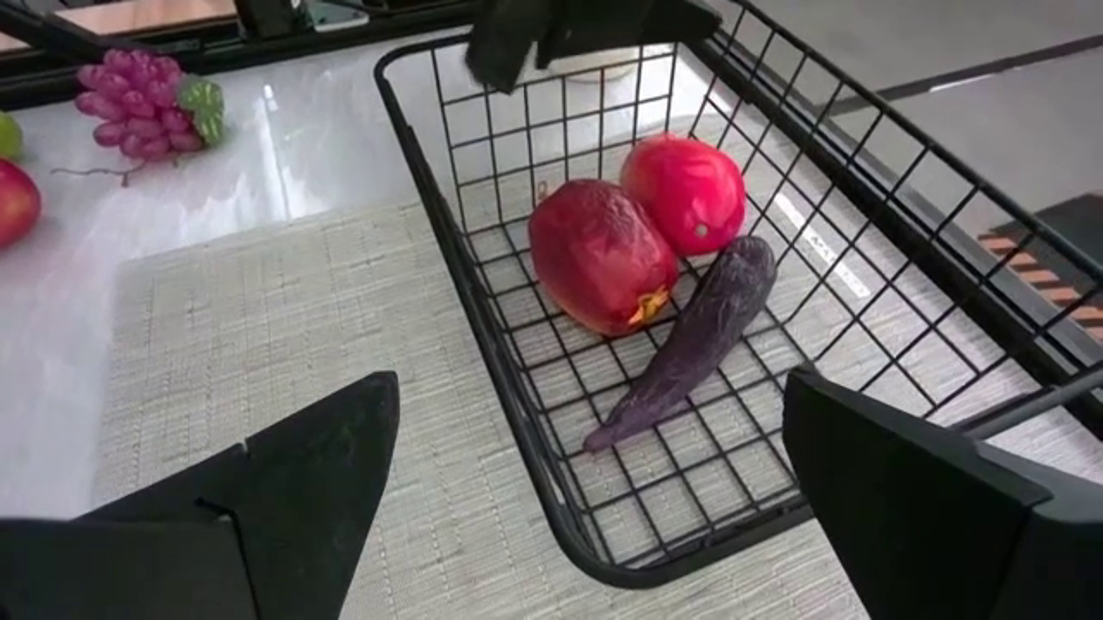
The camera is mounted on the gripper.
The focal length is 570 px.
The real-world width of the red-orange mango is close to 0.067 m.
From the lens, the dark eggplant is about 0.298 m away.
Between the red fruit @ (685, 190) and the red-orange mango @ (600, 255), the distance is 0.065 m.
